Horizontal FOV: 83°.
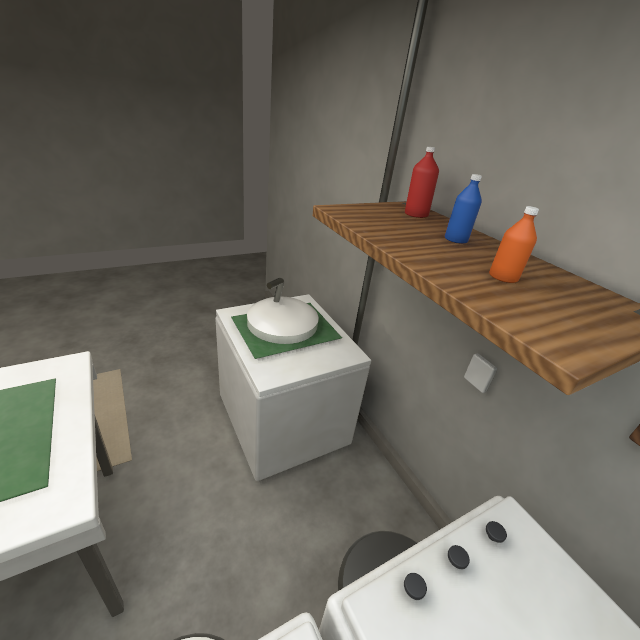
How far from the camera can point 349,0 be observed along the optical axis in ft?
6.524

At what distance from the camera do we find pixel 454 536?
41.26 inches

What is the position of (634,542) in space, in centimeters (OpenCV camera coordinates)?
(106.8, 75.6, 122.9)

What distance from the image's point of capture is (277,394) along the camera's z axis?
1849 mm

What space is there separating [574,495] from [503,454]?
0.976ft

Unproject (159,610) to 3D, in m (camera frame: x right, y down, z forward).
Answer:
(-0.722, 1.307, 1.628)

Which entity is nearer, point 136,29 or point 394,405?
point 394,405

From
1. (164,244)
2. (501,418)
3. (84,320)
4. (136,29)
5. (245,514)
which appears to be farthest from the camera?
(164,244)

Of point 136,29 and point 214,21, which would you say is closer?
point 136,29

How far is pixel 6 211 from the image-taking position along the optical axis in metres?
3.894

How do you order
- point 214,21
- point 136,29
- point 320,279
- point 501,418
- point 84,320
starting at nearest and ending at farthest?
point 501,418 < point 320,279 < point 84,320 < point 136,29 < point 214,21

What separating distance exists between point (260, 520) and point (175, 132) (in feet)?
13.858

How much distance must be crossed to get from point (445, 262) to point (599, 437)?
0.826 metres

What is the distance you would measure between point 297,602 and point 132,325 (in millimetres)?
2643

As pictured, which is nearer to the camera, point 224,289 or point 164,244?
point 224,289

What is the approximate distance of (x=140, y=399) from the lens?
2.628 meters

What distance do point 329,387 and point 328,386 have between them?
13 mm

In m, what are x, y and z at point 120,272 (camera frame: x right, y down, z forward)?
(-2.287, -0.545, 4.148)

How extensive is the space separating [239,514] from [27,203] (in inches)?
161.10

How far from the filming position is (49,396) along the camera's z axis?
59.16 inches

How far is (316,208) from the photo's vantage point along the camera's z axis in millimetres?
1575

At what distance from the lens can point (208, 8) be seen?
379.9 centimetres

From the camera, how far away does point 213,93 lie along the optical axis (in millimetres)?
4219
